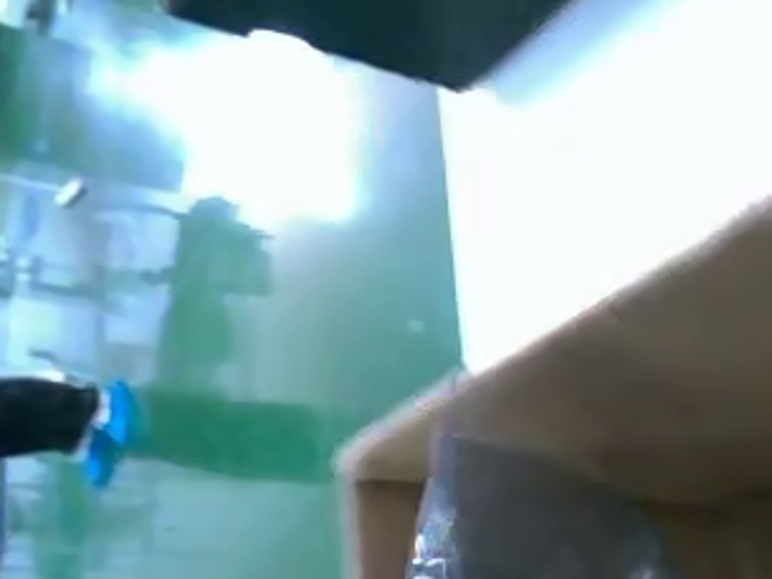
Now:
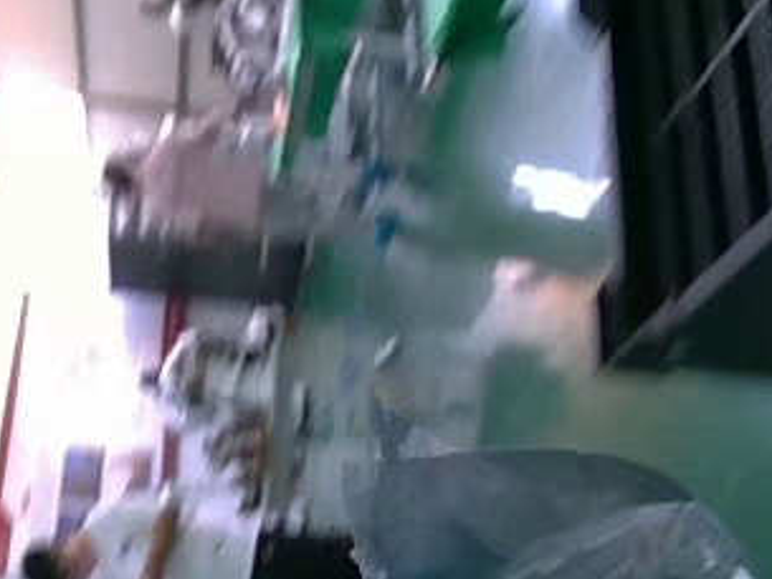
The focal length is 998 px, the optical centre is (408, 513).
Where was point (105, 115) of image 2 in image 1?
out of view
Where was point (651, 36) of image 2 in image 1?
out of view
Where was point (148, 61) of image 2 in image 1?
out of view
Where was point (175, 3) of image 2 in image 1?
out of view
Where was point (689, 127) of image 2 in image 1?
out of view
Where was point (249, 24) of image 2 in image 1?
out of view
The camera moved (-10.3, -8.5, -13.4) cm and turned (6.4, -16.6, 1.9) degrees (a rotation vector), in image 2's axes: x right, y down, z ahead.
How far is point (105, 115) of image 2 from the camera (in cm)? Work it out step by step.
Same point in image 1: out of view, so can't triangulate
Depth by eye ≈ 823.7 cm
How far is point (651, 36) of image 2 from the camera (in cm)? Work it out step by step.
Same point in image 1: out of view, so can't triangulate
Depth by eye ≈ 65.9 cm
